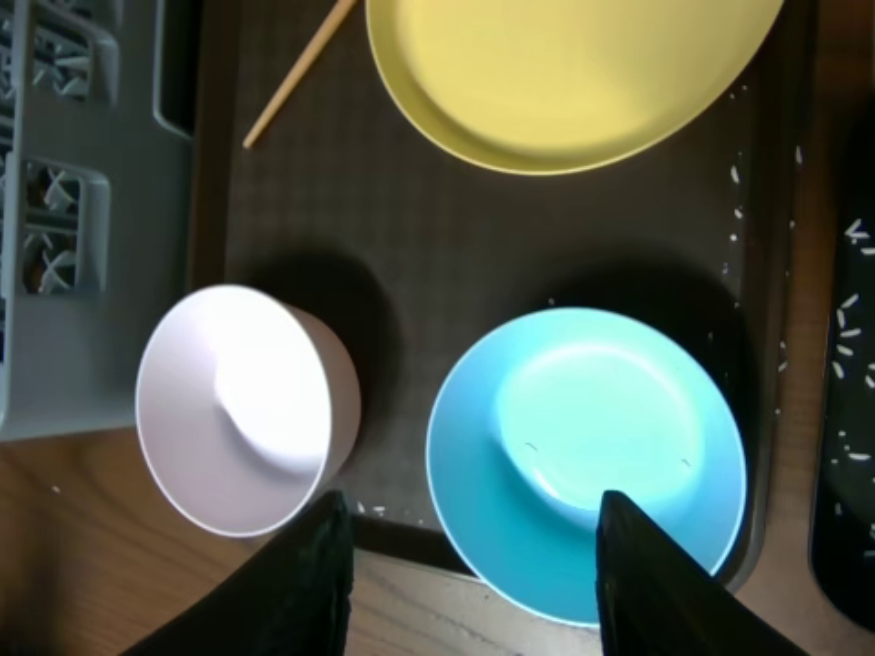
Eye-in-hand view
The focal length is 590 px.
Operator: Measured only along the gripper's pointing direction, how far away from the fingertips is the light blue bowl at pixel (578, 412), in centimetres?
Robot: 15.3 centimetres forward.
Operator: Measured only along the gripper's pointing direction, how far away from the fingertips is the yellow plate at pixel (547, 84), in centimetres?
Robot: 21.9 centimetres forward.
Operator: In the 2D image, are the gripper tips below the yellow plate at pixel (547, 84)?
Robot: Yes.
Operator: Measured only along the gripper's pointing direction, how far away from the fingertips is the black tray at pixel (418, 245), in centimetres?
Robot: 21.3 centimetres forward.
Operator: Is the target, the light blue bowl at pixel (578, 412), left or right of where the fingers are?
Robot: Right for the light blue bowl at pixel (578, 412).
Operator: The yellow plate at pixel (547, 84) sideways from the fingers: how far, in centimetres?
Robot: Around 3.5 centimetres to the right.
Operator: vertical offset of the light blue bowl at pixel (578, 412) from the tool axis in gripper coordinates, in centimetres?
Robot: It's 7.4 centimetres down in the gripper's frame.
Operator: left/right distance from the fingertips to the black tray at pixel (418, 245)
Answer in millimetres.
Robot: That's 26 millimetres to the left.
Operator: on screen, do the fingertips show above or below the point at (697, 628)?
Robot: In the picture, the fingertips are above the point at (697, 628).
